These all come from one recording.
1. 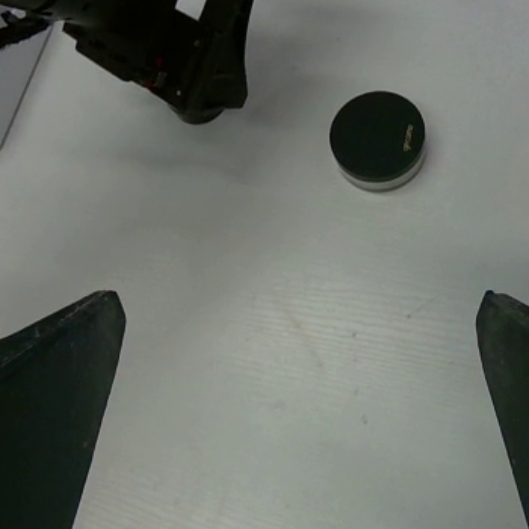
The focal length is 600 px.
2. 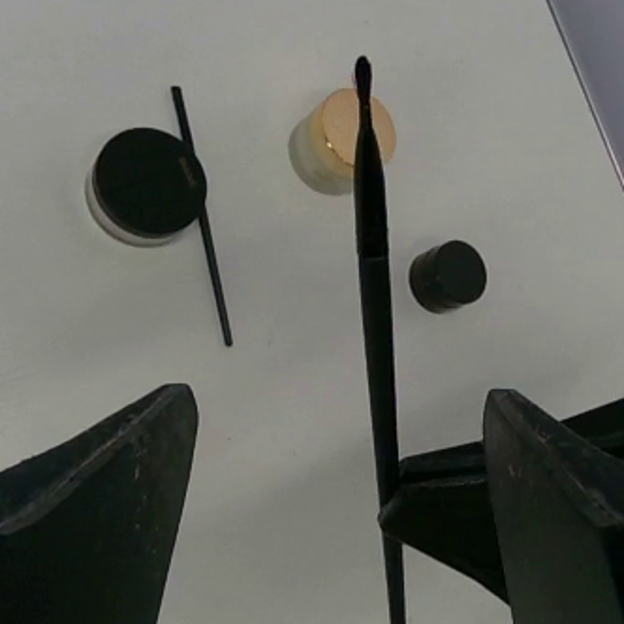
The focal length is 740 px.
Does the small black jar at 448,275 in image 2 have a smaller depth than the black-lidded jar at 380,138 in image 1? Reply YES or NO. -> NO.
